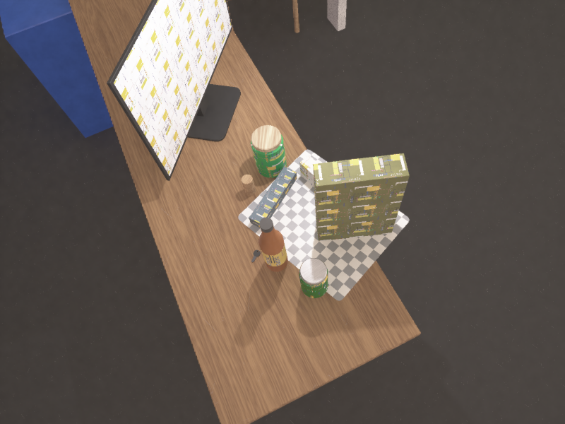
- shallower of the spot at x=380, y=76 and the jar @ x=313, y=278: the jar @ x=313, y=278
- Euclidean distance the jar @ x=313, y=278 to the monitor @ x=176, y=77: 0.636m
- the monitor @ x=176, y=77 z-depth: 1.162m
